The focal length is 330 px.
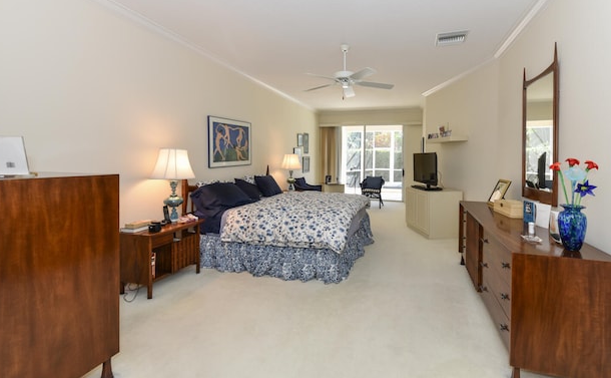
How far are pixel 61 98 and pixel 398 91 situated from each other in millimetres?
5909

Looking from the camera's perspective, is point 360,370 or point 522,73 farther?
point 522,73

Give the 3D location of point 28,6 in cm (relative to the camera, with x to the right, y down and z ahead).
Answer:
(-200, -132, 239)

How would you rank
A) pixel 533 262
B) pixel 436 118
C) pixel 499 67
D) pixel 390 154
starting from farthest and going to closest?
pixel 390 154
pixel 436 118
pixel 499 67
pixel 533 262

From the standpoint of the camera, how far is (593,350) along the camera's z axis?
1722 mm

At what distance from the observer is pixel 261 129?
617 cm

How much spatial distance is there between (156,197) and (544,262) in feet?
11.8

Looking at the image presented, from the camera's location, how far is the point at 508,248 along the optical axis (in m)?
1.99

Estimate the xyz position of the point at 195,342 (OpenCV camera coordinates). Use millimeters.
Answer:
(-782, 1092, 2329)

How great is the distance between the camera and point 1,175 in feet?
5.11

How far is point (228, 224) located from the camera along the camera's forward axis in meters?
3.78

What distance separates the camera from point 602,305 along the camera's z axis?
5.58 feet

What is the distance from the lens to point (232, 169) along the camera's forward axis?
5.21 meters

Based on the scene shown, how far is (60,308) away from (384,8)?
3.35 metres

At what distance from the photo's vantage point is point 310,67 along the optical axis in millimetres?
5005

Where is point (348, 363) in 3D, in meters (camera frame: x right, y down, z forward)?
(0.27, 1.12, 2.09)

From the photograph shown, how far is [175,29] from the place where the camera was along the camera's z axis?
11.9 ft

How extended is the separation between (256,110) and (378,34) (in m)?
2.80

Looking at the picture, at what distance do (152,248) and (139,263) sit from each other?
0.18m

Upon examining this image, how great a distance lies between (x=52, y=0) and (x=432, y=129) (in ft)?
20.4

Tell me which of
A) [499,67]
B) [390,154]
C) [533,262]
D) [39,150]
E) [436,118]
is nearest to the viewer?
[533,262]

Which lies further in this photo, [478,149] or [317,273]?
[478,149]

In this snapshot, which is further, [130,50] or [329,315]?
[130,50]
